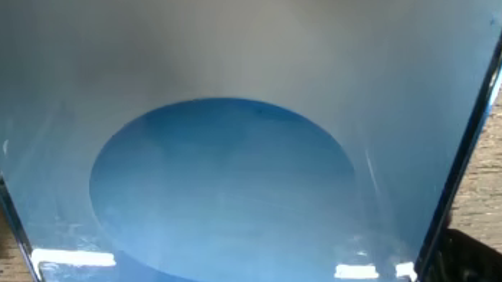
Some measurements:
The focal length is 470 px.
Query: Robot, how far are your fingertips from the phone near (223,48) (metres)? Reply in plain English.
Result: approx 0.05 m
